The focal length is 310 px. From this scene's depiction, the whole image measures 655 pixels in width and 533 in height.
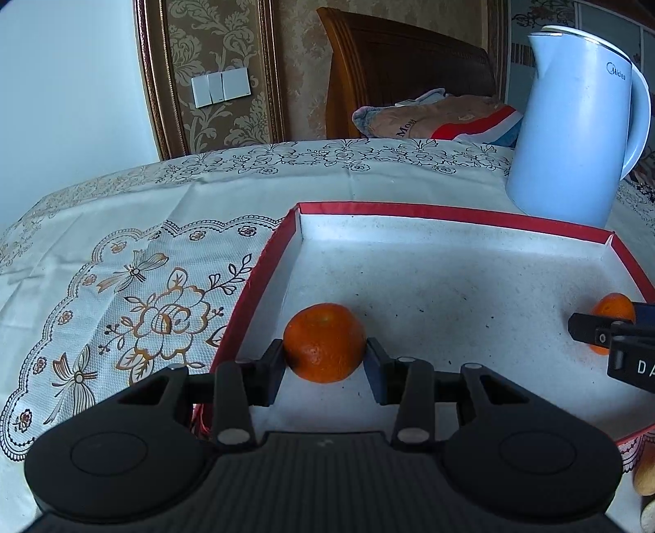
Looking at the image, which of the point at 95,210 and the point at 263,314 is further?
the point at 95,210

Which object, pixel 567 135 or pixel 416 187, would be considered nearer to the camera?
pixel 567 135

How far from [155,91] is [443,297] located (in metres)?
0.77

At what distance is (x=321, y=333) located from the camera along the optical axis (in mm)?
137

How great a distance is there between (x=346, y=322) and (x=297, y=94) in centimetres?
102.0

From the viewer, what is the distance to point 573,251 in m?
0.21

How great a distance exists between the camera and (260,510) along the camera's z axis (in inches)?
1.54

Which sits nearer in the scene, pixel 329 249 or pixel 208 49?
pixel 329 249

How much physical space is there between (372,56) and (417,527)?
125.2 centimetres

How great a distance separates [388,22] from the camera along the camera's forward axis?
37.91 inches

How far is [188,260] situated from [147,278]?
0.04 meters

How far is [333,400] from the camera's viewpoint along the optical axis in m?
0.15

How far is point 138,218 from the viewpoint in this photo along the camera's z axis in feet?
1.04

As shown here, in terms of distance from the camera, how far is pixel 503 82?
2.41m

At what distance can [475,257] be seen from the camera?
0.22m

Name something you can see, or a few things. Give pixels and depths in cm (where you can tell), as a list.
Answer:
- orange tangerine [326, 342]: 13.5 cm
- pale blue kettle [573, 123]
- red-rimmed tray [450, 213]: 22.6 cm
- wooden chair [389, 62]: 100.2 cm

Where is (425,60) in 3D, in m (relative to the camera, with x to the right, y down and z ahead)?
(0.494, -1.026, 1.158)

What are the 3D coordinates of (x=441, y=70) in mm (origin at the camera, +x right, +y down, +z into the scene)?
(614, -1053, 1257)
